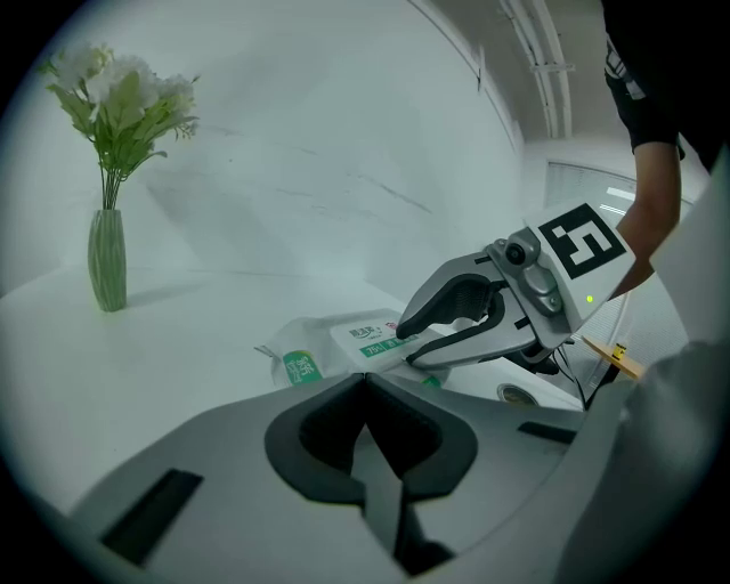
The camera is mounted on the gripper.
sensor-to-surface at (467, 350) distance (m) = 0.11
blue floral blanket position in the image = Not in frame.
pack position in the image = (342, 345)
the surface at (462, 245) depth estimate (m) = 0.98
